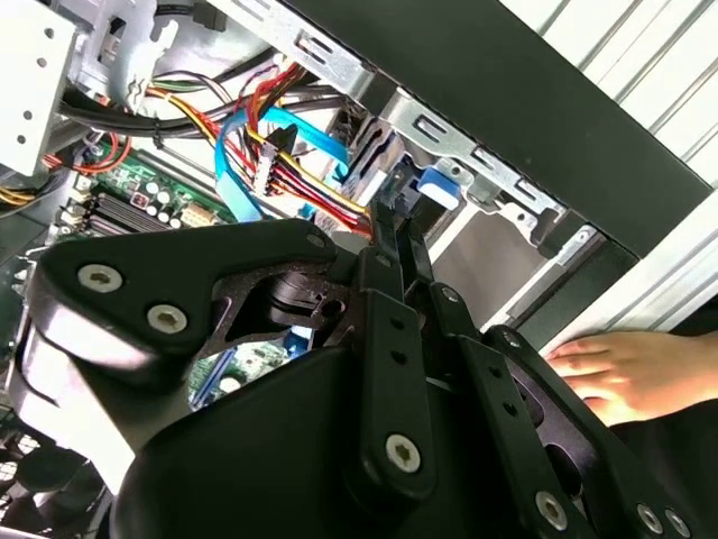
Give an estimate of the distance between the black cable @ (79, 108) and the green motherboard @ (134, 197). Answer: around 10.1 centimeters
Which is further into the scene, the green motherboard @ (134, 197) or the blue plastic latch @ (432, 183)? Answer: the green motherboard
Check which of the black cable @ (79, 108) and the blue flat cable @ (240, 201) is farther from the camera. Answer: the black cable
